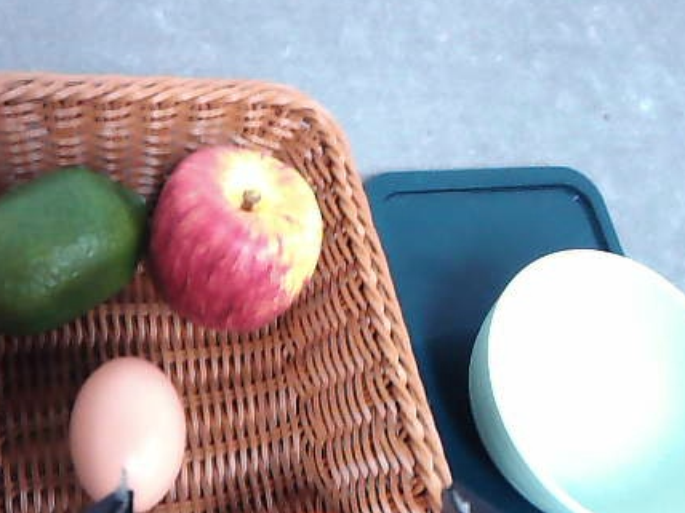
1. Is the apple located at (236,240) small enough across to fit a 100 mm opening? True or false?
True
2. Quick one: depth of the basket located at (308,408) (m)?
About 0.330 m
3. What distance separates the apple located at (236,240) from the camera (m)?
About 0.277 m
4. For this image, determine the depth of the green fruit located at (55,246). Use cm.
About 27.0 cm
